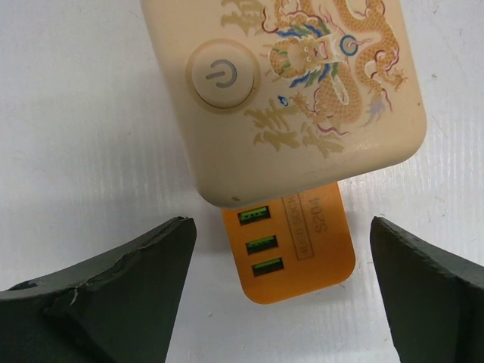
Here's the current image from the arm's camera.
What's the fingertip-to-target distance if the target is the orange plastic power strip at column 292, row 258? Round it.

2 cm.

